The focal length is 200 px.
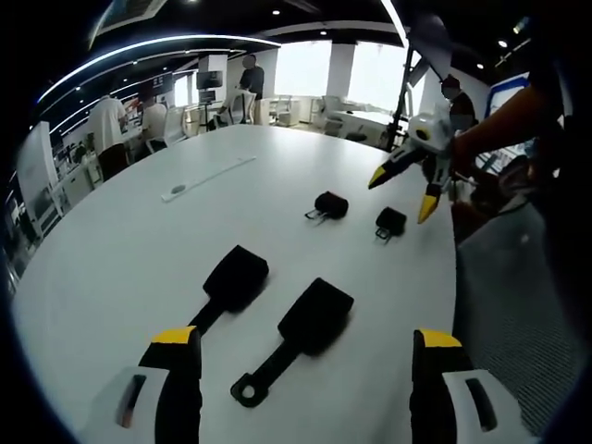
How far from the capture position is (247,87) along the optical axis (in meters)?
2.221

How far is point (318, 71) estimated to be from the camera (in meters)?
3.440

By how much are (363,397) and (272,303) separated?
14.6 cm

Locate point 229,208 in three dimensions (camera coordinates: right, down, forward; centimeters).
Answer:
(-14.1, -5.2, 34.3)

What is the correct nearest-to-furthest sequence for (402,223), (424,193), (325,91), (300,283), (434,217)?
(300,283) → (402,223) → (434,217) → (424,193) → (325,91)

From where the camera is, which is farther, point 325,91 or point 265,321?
point 325,91

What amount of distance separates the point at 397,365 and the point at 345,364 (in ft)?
0.195

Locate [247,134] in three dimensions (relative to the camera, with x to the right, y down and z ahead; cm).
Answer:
(-26.2, -46.1, 77.1)

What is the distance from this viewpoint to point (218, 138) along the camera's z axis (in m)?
0.735

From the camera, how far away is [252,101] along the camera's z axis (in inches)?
89.36

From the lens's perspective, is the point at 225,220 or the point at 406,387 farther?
the point at 225,220

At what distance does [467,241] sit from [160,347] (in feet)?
1.519

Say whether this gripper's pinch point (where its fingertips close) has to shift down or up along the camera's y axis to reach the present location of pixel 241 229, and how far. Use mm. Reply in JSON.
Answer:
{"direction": "up", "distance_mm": 69}

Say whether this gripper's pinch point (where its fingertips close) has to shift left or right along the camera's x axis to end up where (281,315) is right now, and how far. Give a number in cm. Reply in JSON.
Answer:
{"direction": "left", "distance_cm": 3.0}

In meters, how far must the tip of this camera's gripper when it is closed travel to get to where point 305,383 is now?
0.090

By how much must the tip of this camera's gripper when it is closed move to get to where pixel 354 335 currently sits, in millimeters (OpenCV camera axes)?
(50, 50, 76)

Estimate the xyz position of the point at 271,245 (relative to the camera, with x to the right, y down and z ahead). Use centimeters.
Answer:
(-5.0, 1.3, 28.3)

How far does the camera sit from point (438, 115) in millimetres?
208

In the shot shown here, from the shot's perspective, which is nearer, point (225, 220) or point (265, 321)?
point (265, 321)

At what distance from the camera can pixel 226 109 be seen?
2.127m

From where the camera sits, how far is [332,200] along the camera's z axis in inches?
13.29

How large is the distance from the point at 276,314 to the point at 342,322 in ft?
0.247

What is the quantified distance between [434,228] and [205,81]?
371.8 centimetres

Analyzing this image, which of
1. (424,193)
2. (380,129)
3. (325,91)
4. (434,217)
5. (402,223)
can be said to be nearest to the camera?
(402,223)

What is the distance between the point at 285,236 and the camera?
0.299m

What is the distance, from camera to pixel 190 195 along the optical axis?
375 mm

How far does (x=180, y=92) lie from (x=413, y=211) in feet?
20.629
